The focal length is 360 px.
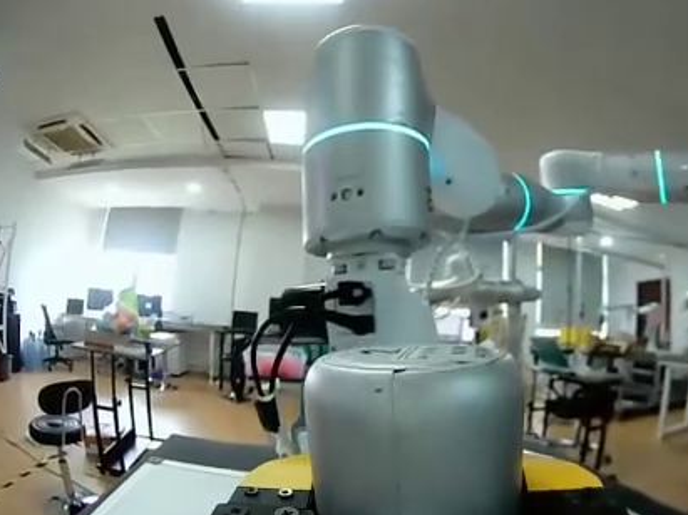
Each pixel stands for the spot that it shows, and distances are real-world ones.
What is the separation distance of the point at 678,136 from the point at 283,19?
3.11 metres

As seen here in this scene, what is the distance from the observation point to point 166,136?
3267mm

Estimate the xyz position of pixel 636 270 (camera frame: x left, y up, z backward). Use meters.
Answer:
(-4.059, -0.044, -3.744)

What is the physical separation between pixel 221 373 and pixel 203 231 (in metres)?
1.90

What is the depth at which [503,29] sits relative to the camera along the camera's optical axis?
1.61m

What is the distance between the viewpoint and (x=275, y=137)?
3291mm

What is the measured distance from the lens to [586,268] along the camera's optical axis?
4.07m

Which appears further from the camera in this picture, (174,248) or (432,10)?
(174,248)

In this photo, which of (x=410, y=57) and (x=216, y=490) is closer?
(x=410, y=57)

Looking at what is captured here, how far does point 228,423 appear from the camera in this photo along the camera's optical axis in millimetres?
2790

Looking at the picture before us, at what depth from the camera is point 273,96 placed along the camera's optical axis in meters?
2.65

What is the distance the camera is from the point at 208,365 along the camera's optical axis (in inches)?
176.50

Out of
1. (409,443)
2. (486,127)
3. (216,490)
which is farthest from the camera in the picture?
(486,127)

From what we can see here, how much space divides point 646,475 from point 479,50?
9.854 ft

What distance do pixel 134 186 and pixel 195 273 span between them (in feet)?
5.01

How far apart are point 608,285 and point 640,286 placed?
504 millimetres

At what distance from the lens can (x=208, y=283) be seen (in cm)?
453.3

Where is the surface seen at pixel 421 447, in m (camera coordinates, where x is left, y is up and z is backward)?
(-0.013, -0.035, -0.058)

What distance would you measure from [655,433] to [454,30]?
3.69 m

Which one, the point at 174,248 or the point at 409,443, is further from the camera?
the point at 174,248

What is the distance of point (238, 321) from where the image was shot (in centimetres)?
425.3

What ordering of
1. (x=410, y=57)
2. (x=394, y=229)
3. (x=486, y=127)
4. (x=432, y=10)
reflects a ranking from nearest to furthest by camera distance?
(x=394, y=229), (x=410, y=57), (x=432, y=10), (x=486, y=127)

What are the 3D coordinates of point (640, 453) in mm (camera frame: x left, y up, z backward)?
(-2183, -1469, -1663)
